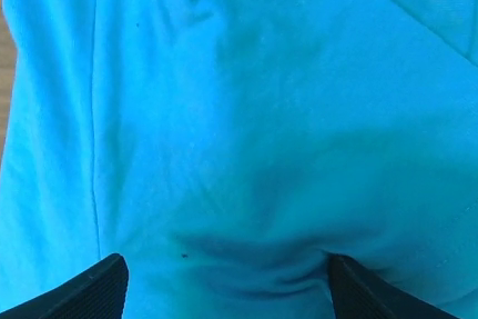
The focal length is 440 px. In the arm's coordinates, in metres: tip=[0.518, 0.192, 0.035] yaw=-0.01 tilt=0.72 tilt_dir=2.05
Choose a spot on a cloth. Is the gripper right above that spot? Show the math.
Cloth: at (242, 108)
Where the gripper would land: (234, 255)
Error right in the picture ~ 0.003 m
Error up in the picture ~ 0.051 m
Picture right, in the arm's axes = (cos(yaw), sin(yaw)) = (cos(-0.01), sin(-0.01)) = (1.000, -0.010)
Picture up, in the arm's axes = (-sin(yaw), cos(yaw)) = (0.010, 1.000)
Move = error right * picture right + error up * picture up = 0.003 * (1.000, -0.010) + 0.051 * (0.010, 1.000) = (0.004, 0.051) m
New position = tip + move = (0.518, 0.192) + (0.004, 0.051) = (0.522, 0.243) m
Distance to move = sqrt(0.004**2 + 0.051**2) = 0.051 m
Lined up (within 0.02 m)? 0.051 >= 0.02, so no
